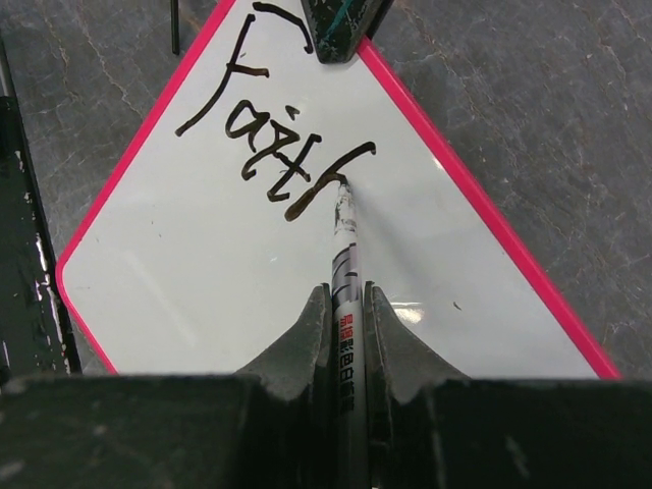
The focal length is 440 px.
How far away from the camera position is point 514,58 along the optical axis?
15.65 inches

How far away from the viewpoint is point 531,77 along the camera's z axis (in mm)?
395

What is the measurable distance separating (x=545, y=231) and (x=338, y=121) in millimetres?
273

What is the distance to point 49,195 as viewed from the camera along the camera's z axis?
360 mm

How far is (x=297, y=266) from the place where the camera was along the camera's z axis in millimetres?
209

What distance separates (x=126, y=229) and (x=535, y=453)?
27.0 centimetres

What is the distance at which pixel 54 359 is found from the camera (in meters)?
0.340

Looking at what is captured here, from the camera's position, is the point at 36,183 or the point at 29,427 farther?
the point at 36,183

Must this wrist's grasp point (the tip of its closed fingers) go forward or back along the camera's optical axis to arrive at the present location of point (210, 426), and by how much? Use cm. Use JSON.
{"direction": "back", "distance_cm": 11.6}

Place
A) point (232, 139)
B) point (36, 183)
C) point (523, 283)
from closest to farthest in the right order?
point (523, 283) < point (232, 139) < point (36, 183)

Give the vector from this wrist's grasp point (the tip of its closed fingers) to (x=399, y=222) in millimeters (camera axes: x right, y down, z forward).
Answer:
(21, -26, 26)

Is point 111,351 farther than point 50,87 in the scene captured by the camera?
No

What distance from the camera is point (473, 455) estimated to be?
30 millimetres

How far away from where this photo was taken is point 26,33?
1.246ft

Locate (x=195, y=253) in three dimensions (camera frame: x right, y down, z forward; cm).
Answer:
(-7.0, 0.5, 24.2)

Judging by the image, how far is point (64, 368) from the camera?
340 mm

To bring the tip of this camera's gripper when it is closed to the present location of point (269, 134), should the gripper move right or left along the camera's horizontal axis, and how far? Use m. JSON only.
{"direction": "left", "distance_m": 0.033}

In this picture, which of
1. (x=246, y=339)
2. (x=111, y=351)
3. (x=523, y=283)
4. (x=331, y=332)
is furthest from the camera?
(x=111, y=351)

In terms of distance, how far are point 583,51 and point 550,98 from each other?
0.205ft

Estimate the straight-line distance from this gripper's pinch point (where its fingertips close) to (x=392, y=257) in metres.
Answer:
0.038

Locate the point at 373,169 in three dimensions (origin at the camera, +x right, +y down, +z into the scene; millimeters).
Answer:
(19, -30, 175)

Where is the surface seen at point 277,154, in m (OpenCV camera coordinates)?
(-0.021, -0.040, 0.197)

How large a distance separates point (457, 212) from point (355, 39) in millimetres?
73

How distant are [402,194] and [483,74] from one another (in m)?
0.284

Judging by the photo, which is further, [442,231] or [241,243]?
[241,243]

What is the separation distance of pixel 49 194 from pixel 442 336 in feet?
1.085

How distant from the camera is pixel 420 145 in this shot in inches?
6.42
